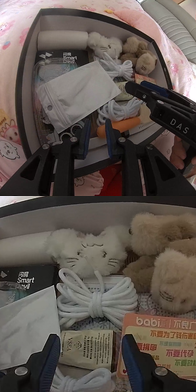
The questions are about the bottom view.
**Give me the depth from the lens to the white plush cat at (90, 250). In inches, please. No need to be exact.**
7in from the camera.

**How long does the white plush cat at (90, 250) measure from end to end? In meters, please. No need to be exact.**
It's 0.08m long.

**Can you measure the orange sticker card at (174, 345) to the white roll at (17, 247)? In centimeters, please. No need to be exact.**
Roughly 21cm.

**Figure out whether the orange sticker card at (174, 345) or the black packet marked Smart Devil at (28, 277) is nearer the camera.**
The orange sticker card is nearer the lens.

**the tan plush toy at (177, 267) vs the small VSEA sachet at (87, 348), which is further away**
The small VSEA sachet is deeper.

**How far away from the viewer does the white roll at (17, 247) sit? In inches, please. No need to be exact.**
Roughly 8in from the viewpoint.

